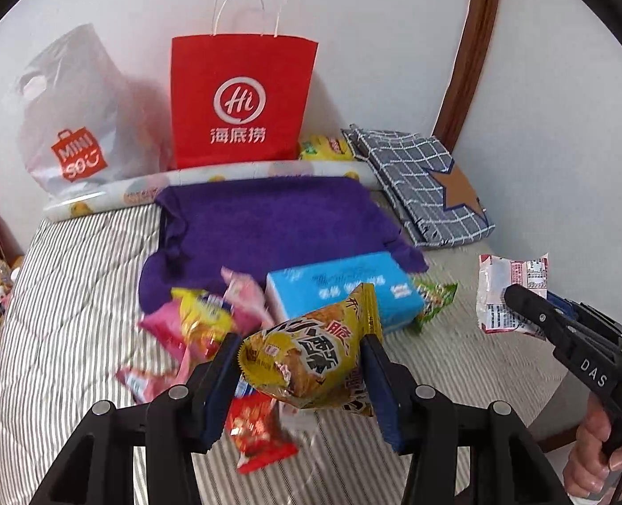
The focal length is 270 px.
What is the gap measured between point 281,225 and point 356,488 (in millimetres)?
358

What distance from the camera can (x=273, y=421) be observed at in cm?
19.1

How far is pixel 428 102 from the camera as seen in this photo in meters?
0.629

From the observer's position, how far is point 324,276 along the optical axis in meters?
0.277

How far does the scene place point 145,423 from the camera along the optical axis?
0.056 meters

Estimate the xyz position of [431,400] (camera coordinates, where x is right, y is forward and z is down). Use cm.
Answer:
(3.5, 6.4, 4.1)

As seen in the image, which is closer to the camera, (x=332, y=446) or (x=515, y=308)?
(x=515, y=308)

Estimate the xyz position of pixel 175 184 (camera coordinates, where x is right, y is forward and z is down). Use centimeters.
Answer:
(-21.4, 38.7, -11.1)

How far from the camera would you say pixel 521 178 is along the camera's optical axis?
1.639 ft

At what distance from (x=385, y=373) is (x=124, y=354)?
10.84 inches

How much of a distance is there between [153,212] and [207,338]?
0.278 metres

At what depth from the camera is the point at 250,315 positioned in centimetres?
23.3

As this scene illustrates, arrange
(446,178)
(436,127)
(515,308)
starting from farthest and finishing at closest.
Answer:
(436,127) → (446,178) → (515,308)

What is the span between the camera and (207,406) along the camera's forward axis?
0.064 meters

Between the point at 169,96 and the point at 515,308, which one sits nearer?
the point at 515,308

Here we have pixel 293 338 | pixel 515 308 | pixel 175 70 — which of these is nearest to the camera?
pixel 293 338

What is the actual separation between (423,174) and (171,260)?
527 mm

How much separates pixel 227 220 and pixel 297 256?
122 mm

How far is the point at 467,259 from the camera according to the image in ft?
1.511

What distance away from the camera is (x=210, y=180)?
409 mm

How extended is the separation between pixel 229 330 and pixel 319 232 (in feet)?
0.748

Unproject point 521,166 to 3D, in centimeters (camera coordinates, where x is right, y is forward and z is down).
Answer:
(51.1, 49.5, -21.8)

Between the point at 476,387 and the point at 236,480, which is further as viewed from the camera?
the point at 476,387
